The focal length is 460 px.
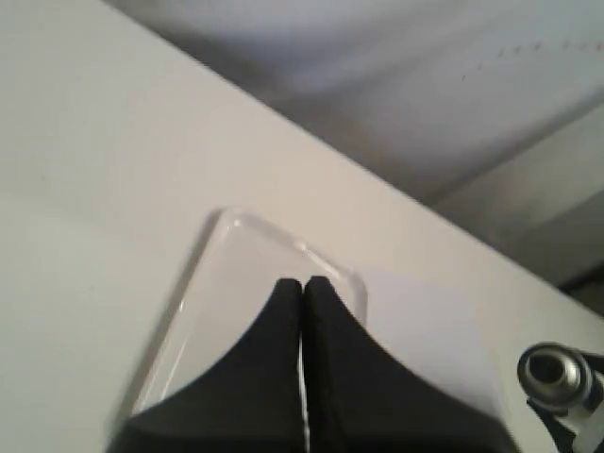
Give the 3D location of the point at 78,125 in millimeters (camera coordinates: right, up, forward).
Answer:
(-213, 76, 451)

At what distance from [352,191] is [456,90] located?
0.907 feet

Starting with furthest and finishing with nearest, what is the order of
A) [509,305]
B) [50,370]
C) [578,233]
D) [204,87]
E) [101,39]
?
[578,233], [509,305], [204,87], [101,39], [50,370]

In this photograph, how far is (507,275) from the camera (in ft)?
2.491

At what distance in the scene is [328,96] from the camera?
81.6 centimetres

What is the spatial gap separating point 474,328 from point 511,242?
1.545 ft

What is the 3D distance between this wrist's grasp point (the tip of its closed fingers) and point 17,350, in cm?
27.6

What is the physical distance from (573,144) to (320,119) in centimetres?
43.9

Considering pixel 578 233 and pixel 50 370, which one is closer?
pixel 50 370

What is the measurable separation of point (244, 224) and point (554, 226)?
0.764m

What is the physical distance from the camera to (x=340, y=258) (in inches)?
21.75

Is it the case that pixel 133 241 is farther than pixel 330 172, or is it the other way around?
pixel 330 172

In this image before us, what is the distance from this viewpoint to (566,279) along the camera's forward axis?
1.150 meters

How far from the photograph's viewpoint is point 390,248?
2.046 feet

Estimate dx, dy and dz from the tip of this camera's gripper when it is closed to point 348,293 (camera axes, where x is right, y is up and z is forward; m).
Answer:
(0.053, -0.067, 0.402)

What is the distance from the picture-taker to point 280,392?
0.215 ft

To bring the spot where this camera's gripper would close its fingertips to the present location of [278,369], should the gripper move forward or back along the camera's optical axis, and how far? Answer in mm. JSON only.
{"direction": "back", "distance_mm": 46}

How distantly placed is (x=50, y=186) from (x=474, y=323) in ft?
1.730

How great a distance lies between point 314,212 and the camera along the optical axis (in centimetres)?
57.7

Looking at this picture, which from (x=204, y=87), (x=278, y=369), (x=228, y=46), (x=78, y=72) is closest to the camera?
(x=278, y=369)

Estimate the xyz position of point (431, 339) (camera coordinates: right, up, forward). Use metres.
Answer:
(0.157, -0.159, 0.556)

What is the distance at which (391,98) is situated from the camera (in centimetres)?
80.1

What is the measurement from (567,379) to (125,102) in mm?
515

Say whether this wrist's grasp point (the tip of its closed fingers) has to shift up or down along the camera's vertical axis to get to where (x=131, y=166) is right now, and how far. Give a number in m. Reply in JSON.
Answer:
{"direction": "up", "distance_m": 0.070}

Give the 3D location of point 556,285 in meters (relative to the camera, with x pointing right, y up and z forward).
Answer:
(0.635, -0.198, 1.162)

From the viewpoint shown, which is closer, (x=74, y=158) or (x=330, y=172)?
(x=74, y=158)

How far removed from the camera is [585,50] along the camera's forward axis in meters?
0.698
